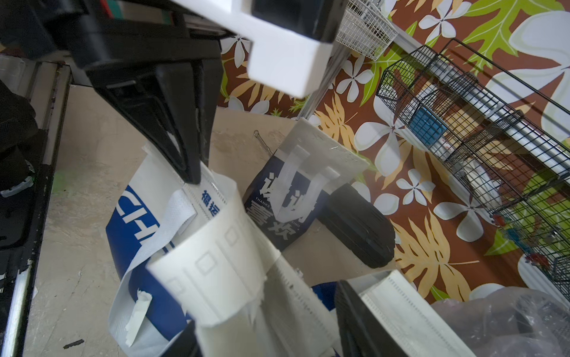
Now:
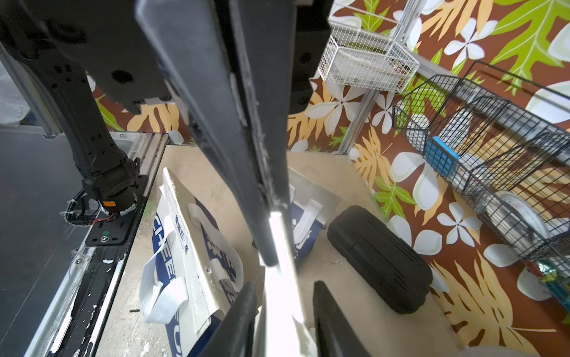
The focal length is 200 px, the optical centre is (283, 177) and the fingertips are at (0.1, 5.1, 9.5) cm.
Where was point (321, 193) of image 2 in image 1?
[346, 160]
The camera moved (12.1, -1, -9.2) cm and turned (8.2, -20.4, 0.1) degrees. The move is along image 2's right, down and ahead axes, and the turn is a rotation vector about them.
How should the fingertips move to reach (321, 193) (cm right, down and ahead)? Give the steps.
Match in image 1: (346, 160)
Lens distortion: small
Without the rotation = (346, 160) rotated by (-8.2, 20.4, -0.1) degrees = (438, 188)
Disparity in x = 438 - 321 = 117 px
Pixels from centre = 438 - 283 = 155 px
Depth = (focal length × move right - pixels from centre × move ahead) / disparity = (200 × 12.1 - 155 × (-9.2)) / 117 = (2420 - (-1426)) / 117 = 3846 / 117 = 32.9 cm
Right of the camera ≈ 6.3 cm
Down from the camera ≈ 2.3 cm
From the fingertips = (right, down, depth) - fingertips = (6.3, 2.3, 32.9) - (0.1, 5.1, 9.5) = (6.2, -2.8, 23.4) cm
Between the fingers? no
